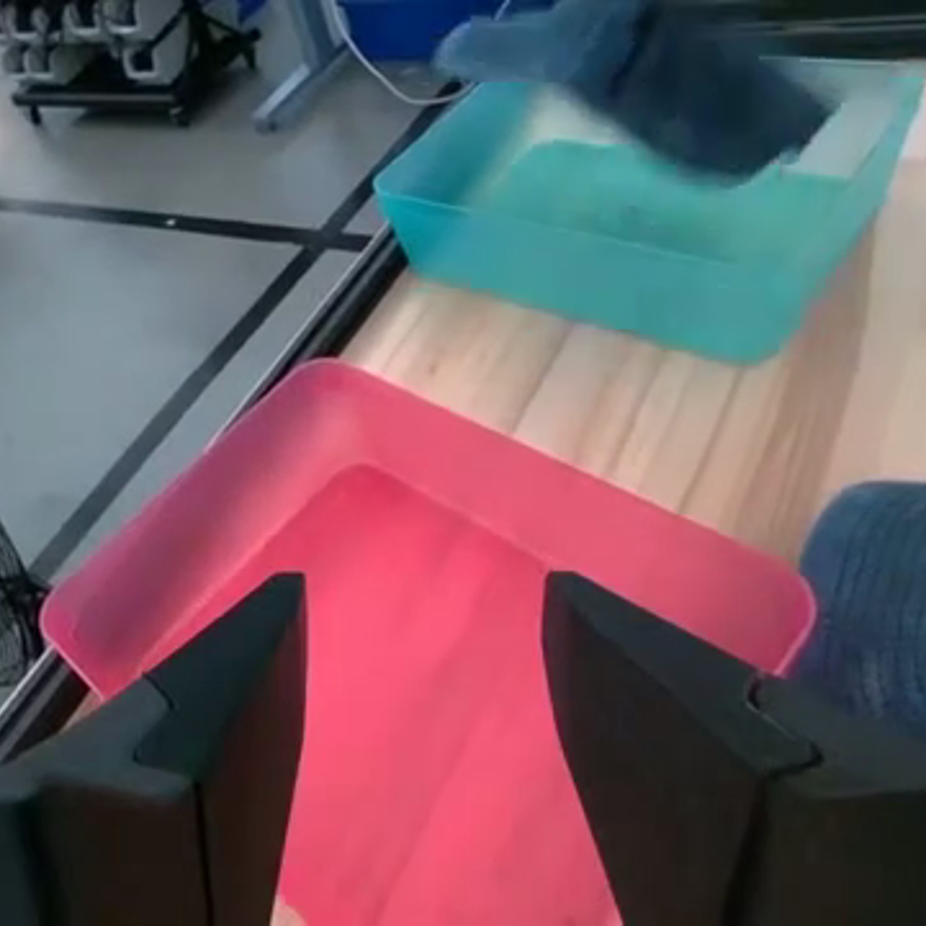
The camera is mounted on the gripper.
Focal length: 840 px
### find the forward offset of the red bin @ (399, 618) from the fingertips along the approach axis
Approximately 24.2 cm

